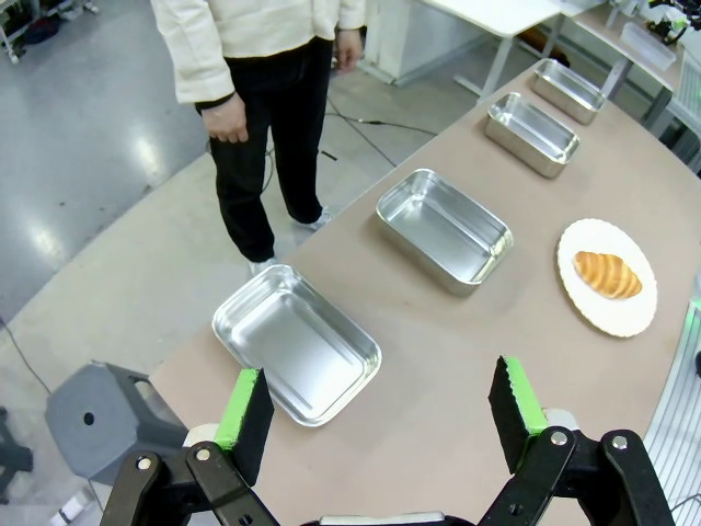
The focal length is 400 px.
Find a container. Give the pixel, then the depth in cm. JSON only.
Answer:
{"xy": [297, 342], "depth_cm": 49.9}

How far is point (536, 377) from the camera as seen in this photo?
499mm

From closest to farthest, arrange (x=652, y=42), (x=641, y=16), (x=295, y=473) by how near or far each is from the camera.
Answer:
(x=295, y=473), (x=652, y=42), (x=641, y=16)

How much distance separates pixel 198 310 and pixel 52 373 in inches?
28.69

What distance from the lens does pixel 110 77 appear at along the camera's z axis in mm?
2140

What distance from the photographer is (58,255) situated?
1526 mm

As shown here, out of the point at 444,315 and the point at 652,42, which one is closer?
the point at 444,315

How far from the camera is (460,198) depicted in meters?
0.58

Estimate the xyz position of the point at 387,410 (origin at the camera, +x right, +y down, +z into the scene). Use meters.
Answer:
(0.045, 0.175, 0.469)

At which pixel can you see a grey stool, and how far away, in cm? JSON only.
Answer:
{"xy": [93, 411], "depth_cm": 82.2}

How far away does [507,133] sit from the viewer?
2.190ft

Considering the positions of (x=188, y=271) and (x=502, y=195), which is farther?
(x=188, y=271)

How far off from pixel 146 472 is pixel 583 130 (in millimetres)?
984

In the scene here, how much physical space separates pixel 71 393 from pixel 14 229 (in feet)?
4.56

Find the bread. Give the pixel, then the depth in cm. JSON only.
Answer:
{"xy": [607, 275], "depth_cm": 54.3}

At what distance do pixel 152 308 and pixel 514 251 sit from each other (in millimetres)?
1378

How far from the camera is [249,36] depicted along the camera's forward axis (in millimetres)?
677

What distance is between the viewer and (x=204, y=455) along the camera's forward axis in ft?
0.30

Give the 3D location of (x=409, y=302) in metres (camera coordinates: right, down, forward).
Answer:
(0.080, 0.047, 0.539)

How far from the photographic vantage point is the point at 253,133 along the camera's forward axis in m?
0.96
